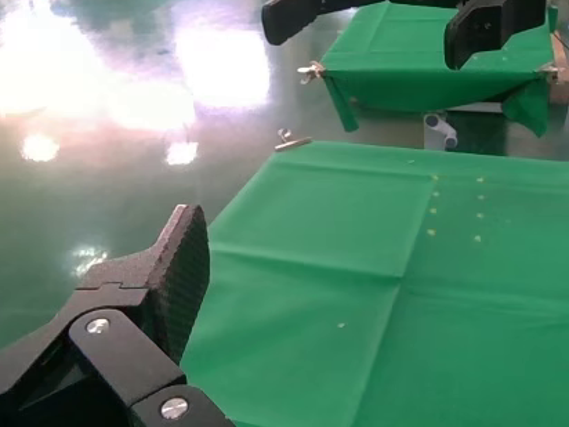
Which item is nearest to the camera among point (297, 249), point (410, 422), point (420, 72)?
point (410, 422)

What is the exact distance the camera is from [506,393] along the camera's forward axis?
0.702 m

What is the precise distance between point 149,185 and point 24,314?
0.782 meters

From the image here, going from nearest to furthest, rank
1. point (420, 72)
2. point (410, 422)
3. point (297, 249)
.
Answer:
point (410, 422) < point (297, 249) < point (420, 72)

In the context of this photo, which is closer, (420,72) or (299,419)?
(299,419)

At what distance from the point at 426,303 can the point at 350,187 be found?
1.080 feet

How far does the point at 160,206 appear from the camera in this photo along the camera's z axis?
257.5 cm

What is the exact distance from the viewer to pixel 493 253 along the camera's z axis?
0.913m

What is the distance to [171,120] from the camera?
3.181 meters

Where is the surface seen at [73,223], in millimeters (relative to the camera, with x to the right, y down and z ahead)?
(-833, 36, 2536)

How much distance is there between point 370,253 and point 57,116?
2772 millimetres

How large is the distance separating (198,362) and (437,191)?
525 mm

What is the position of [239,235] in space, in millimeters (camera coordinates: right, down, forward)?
(-71, 36, 1026)

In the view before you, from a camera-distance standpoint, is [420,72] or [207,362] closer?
[207,362]

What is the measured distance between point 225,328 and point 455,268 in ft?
1.147

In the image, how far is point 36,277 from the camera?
2297 mm

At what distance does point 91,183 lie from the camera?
2762 millimetres

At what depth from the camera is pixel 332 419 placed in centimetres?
70.5

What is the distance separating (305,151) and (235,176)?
1.495 m

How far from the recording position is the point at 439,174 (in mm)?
1118

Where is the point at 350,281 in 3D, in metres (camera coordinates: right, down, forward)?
(0.100, 0.101, 0.901)

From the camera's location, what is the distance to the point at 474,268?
2.925 ft
